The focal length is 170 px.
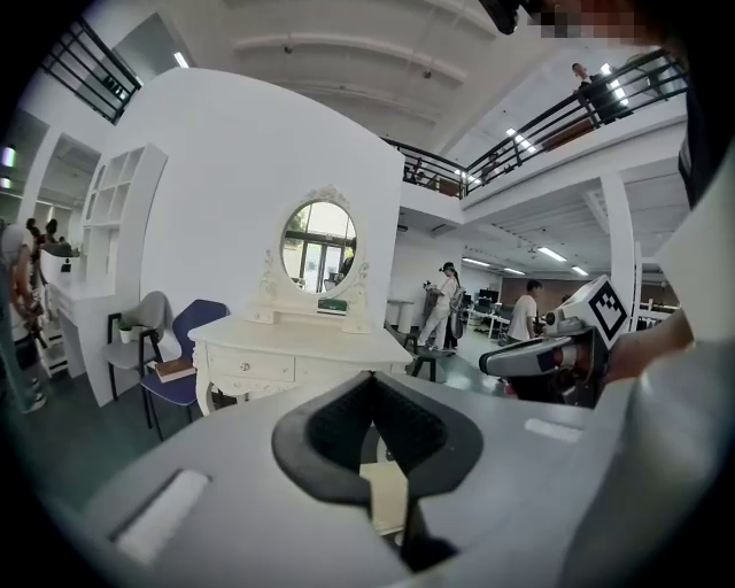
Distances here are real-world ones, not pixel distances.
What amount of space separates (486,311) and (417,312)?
3202 mm

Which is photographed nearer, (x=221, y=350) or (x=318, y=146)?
(x=221, y=350)

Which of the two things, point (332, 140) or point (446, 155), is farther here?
point (446, 155)

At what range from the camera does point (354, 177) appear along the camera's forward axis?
38.28 inches

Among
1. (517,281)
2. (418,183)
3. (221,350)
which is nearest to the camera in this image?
(221,350)

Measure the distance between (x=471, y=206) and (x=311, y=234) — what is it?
2.89 meters

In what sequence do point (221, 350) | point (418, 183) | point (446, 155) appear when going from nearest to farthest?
point (221, 350) < point (418, 183) < point (446, 155)

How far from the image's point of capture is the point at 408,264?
384.7 cm

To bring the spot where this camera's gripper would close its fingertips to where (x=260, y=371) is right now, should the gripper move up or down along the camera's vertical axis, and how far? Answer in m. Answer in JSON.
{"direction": "down", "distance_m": 0.267}

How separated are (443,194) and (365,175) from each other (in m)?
2.32

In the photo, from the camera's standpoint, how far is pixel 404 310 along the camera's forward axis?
12.621 ft

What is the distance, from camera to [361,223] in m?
1.00

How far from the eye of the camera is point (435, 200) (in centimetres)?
260.1

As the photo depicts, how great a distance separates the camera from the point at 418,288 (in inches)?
156.60

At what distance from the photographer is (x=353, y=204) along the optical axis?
98.3cm

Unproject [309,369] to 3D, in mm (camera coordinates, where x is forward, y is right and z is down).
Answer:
(633, -234, 310)

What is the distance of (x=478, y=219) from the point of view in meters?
2.53

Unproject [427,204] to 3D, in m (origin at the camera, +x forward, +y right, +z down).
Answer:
(2.567, 0.965, -1.411)

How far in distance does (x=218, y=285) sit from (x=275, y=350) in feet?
2.29

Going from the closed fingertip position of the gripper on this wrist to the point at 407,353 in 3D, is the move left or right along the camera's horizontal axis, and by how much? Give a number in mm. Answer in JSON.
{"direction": "right", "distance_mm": 164}

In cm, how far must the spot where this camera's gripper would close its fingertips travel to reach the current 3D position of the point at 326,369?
61.2

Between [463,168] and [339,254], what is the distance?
139.18 inches

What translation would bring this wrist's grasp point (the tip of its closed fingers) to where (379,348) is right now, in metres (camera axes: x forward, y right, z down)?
(0.652, 0.042, 0.207)

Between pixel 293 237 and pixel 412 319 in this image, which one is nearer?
pixel 293 237

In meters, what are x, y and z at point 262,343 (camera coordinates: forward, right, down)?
(0.615, -0.425, 0.212)

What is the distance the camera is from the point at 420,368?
42.64 inches

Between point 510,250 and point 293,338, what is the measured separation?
5602mm
